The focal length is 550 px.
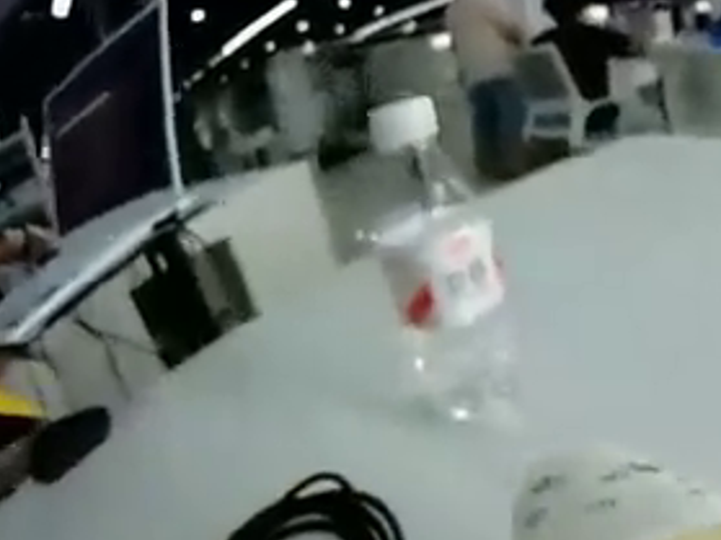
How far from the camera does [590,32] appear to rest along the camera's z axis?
8.045ft

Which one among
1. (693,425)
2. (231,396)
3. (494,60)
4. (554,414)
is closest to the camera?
(693,425)

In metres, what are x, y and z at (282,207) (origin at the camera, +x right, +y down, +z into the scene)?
(-0.285, -0.228, 1.975)

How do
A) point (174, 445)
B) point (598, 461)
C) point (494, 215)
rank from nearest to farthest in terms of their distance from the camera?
point (598, 461), point (174, 445), point (494, 215)

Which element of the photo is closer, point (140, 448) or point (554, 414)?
point (554, 414)

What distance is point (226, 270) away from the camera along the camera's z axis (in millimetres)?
1929

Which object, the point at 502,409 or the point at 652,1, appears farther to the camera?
the point at 652,1

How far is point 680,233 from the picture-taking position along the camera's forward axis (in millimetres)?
452

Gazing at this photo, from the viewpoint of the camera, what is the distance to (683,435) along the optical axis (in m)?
0.223

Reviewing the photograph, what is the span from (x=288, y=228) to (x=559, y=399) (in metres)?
1.764

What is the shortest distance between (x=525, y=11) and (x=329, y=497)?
3390 mm

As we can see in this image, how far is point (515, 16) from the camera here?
3.011 meters

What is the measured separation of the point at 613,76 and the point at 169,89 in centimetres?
259.8

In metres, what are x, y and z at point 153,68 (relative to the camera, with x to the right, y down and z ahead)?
(-0.247, -0.236, 0.572)

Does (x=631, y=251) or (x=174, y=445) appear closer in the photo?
(x=174, y=445)

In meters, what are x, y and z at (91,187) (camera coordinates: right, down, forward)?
(-0.372, -0.129, 0.686)

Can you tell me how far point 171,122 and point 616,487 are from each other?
576mm

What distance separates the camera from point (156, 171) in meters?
0.593

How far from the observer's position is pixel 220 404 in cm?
43.0

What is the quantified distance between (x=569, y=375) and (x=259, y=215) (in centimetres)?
171.7

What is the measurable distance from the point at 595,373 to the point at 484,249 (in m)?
0.105

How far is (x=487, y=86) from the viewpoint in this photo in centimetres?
305.5

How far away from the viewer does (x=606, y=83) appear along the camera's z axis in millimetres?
2491
